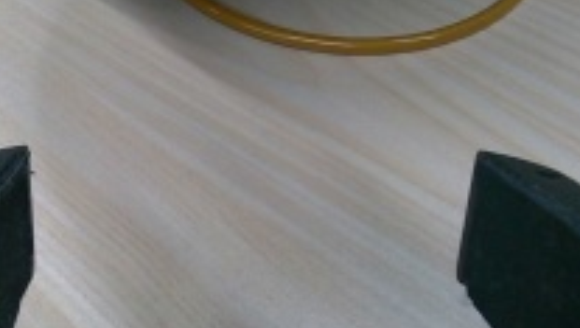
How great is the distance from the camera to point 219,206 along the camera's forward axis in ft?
0.556

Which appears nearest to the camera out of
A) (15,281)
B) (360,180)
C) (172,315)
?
(15,281)

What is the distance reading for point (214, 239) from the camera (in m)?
0.164

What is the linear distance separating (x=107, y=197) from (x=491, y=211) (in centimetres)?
10.6

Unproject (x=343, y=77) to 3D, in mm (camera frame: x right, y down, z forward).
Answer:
(16, -28, 200)

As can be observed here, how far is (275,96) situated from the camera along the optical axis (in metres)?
0.193

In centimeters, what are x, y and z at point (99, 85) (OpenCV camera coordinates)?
(-6.1, -2.5, 18.7)

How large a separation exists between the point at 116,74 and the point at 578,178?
141 mm

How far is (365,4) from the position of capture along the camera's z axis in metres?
0.219

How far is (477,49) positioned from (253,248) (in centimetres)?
10.6

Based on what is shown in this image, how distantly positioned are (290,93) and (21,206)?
0.391 ft

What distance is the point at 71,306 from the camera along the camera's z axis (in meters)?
0.149

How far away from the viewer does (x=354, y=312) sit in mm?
158

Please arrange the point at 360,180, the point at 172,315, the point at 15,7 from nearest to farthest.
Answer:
the point at 172,315 < the point at 360,180 < the point at 15,7

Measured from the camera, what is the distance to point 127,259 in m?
0.157

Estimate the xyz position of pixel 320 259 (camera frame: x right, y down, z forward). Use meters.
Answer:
(0.007, 0.025, 0.165)

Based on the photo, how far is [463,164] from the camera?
0.613 ft

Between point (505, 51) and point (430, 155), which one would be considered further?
point (505, 51)

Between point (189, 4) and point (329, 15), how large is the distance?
1.92 inches

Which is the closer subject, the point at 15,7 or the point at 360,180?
the point at 360,180

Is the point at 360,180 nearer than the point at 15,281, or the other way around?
the point at 15,281

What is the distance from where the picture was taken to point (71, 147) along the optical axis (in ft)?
0.571

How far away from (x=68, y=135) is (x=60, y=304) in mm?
53
